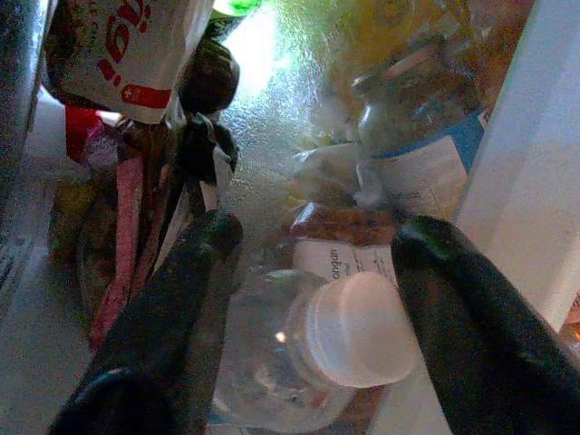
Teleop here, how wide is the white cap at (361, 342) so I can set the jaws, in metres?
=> 0.028m
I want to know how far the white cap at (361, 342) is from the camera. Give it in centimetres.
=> 8.9cm
